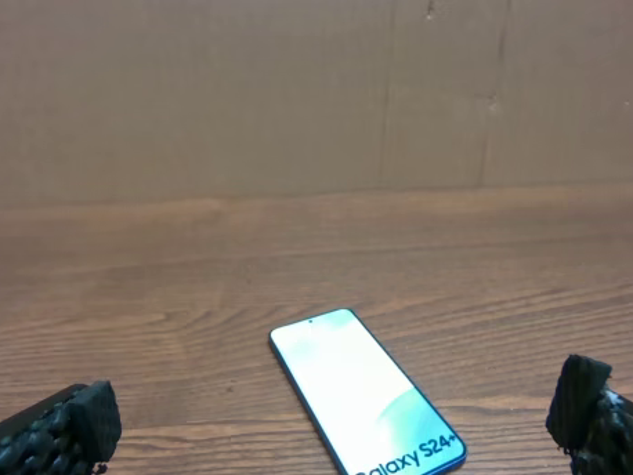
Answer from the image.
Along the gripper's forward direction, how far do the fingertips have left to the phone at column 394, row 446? I'd say 11.8 cm.
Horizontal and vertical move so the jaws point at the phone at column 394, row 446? The move is 4.5 cm to the right and 15.1 cm down.
